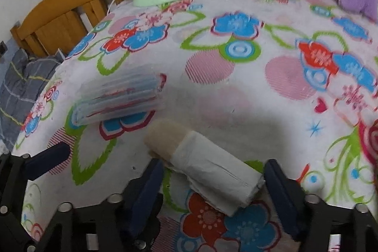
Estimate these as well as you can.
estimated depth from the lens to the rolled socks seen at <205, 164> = 5 inches
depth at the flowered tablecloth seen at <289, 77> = 7 inches
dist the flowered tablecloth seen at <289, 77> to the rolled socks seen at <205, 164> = 5 inches
